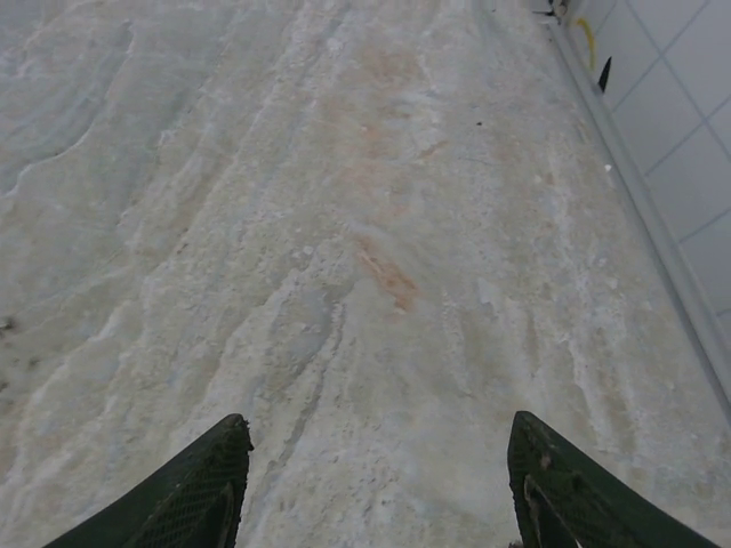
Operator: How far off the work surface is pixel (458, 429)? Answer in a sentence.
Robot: It's 0.0cm up.
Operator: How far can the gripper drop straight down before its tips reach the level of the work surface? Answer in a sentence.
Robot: The tips are 13.7cm up.
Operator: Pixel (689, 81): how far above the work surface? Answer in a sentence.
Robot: It's 2.6cm up.
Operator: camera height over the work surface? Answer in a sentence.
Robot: It's 23.6cm up.
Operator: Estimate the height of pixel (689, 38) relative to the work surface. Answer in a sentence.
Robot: Its height is 4.2cm.
